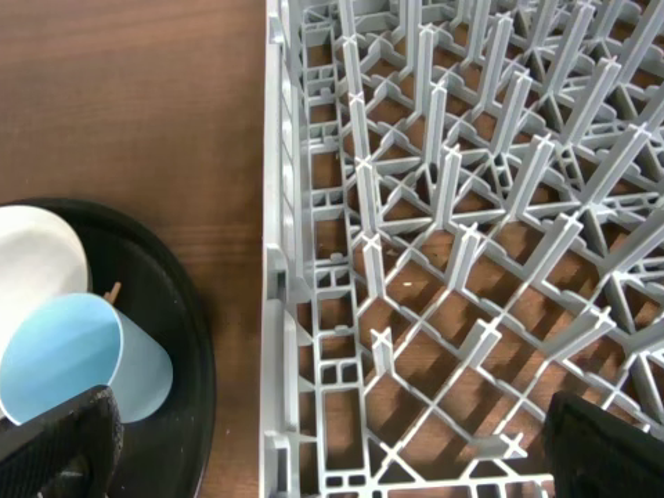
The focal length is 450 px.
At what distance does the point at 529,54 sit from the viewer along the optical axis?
0.403 m

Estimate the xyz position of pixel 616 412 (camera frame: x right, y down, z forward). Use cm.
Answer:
(17.1, 9.9, 26.9)

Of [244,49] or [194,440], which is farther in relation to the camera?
[244,49]

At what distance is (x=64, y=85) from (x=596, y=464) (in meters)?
0.575

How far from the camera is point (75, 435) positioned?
80 millimetres

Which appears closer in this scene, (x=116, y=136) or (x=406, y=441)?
(x=406, y=441)

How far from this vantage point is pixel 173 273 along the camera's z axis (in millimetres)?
352

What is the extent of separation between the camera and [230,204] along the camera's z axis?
1.276 feet

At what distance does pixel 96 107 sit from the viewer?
464mm

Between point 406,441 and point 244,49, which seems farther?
point 244,49

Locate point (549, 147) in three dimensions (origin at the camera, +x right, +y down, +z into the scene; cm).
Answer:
(12.7, -5.9, 26.2)

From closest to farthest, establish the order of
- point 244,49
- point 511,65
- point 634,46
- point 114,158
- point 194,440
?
1. point 194,440
2. point 634,46
3. point 511,65
4. point 114,158
5. point 244,49

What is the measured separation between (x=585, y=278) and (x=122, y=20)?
55.5 cm

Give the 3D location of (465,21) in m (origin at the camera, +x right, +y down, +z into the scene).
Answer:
(0.130, -0.221, 0.434)

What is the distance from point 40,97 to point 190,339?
34.9 centimetres

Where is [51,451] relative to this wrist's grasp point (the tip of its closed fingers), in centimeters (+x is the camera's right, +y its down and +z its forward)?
(-4.6, -0.1, -2.2)

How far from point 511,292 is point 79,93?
0.472m

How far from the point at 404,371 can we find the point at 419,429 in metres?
0.038

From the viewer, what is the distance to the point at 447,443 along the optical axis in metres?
0.283

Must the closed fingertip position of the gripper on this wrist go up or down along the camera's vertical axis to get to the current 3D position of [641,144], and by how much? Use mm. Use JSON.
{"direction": "up", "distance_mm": 96}

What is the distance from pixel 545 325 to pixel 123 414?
278 mm

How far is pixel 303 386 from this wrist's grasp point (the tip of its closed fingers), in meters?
0.205

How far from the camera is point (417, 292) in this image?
328 mm

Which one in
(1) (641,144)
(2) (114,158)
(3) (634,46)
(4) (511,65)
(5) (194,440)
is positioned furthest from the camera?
(2) (114,158)

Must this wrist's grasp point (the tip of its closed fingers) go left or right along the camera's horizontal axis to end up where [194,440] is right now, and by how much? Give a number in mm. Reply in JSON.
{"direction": "left", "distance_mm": 92}

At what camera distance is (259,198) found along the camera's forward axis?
0.387 meters

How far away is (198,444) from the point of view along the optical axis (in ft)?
0.960
